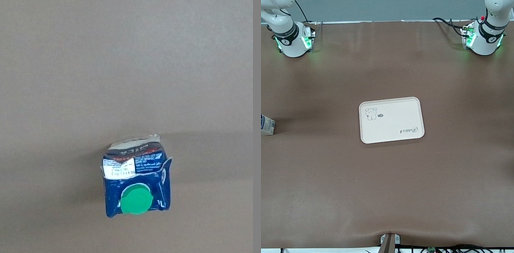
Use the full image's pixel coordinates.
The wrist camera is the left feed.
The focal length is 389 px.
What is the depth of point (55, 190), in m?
0.615
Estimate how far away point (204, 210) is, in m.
0.621
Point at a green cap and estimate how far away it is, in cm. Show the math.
Pixel: (135, 200)
Edge pixels: (120, 198), (153, 198)
Apparent size = 153 − 120 = 33 px
Actual size ≈ 3.5 cm
Distance from the camera = focal length × actual size ÷ apparent size = 389 × 3.5 ÷ 33 = 41.3 cm
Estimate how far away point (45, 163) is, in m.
0.608
